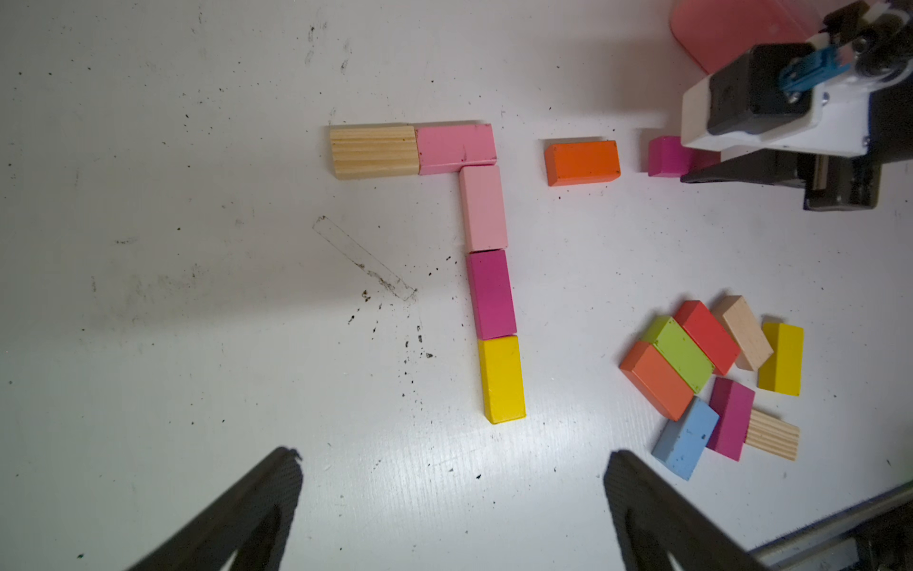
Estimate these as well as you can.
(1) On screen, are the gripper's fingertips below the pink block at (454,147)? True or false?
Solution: True
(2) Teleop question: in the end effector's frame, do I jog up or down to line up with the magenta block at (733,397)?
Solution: Down
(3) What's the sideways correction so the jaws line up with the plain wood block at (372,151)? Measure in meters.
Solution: 0.058 m to the left
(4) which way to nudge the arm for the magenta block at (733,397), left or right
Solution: Right
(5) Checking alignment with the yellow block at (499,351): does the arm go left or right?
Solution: Right
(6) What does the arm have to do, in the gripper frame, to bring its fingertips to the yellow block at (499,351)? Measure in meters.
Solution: 0.033 m to the right / 0.061 m down / 0.128 m forward
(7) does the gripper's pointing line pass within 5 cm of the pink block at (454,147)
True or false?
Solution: False
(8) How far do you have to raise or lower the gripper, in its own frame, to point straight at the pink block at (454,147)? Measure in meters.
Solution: 0.066 m up
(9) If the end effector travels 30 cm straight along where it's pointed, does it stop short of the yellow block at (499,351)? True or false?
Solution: False
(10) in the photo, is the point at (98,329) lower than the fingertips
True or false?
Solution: False
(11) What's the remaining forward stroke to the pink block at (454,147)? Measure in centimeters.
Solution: 19.4 cm
